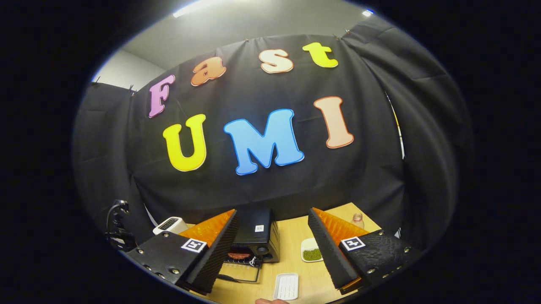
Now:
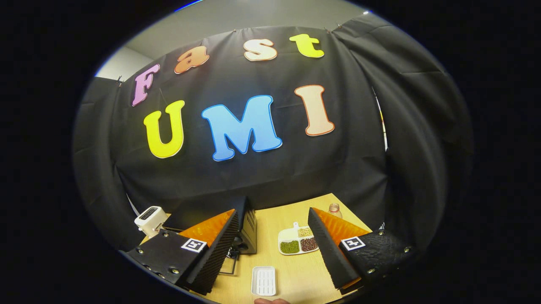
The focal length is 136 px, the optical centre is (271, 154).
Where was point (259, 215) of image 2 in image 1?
[282, 225]
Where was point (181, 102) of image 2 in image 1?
[202, 116]
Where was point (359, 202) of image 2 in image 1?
[378, 210]
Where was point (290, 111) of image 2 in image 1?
[310, 124]
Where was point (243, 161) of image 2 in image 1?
[266, 175]
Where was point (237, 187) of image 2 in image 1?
[260, 199]
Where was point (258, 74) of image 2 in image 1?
[277, 86]
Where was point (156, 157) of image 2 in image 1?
[178, 170]
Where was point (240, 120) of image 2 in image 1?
[262, 135]
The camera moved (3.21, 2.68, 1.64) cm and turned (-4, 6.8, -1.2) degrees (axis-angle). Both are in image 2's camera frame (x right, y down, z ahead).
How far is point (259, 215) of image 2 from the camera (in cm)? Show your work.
Match in image 1: (282, 225)
Lens distortion: too large to triangulate
Depth ≈ 64.3 cm
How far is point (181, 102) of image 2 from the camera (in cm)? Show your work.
Match in image 1: (202, 116)
Lens distortion: too large to triangulate
Depth ≈ 53.9 cm
